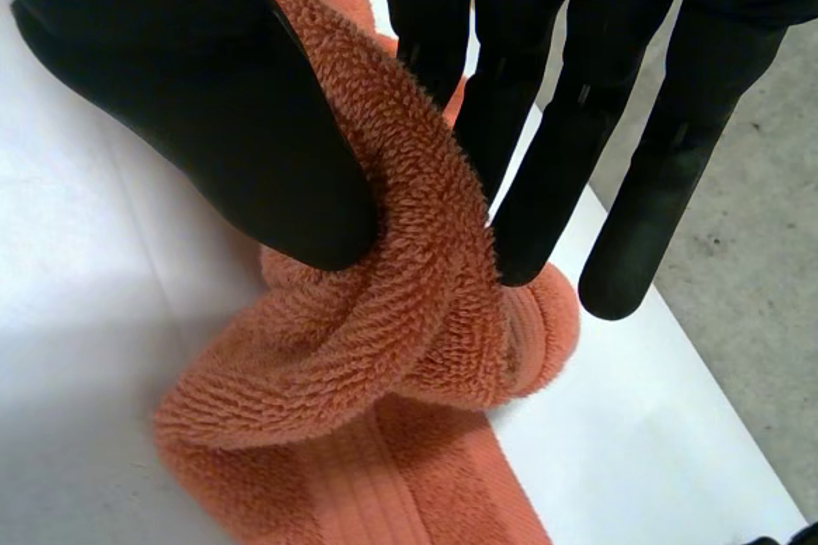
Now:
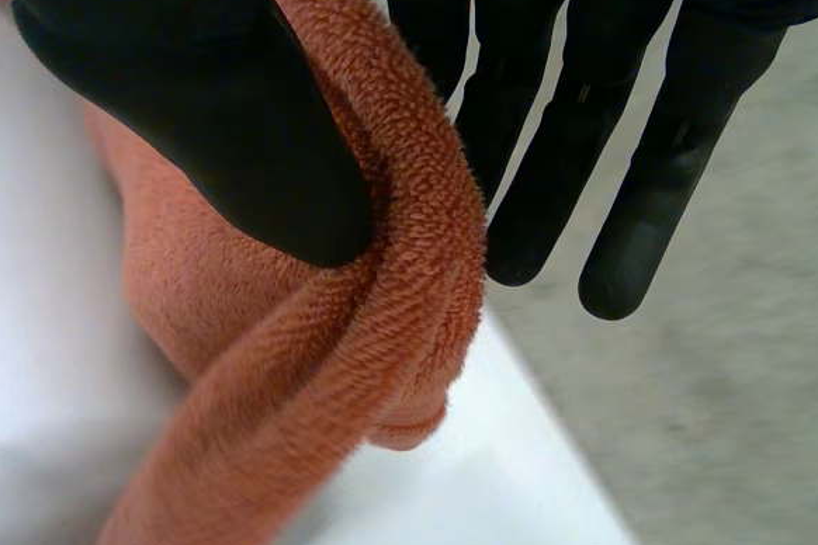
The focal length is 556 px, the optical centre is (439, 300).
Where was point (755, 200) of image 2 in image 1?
out of view
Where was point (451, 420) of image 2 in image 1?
[635, 372]
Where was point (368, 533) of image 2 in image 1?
[585, 474]
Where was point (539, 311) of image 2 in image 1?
[705, 269]
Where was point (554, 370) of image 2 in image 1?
[721, 334]
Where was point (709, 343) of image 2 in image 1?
out of view
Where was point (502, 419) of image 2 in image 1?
[677, 379]
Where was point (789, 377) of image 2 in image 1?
out of view
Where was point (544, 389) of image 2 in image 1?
[708, 355]
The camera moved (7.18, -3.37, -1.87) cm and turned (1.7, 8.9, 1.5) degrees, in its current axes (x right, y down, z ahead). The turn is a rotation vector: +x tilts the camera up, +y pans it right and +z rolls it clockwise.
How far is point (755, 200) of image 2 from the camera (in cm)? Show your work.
Same point in image 1: out of view, so can't triangulate
Depth by eye ≈ 53.3 cm
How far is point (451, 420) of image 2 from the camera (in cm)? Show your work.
Same point in image 1: (635, 372)
Lens distortion: small
Without the rotation = (635, 372) rotated by (-1.7, -8.9, -1.5) degrees = (545, 382)
Disparity in x = 545 - 451 = 94 px
Pixels from centre = 545 - 439 = 106 px
Depth = (focal length · move right - pixels from centre · move ahead) / disparity = (556 · 7.18 - 106 · (-1.87)) / 94 = (3992.08 - (-198.22)) / 94 = 4190.3 / 94 = 44.6 cm
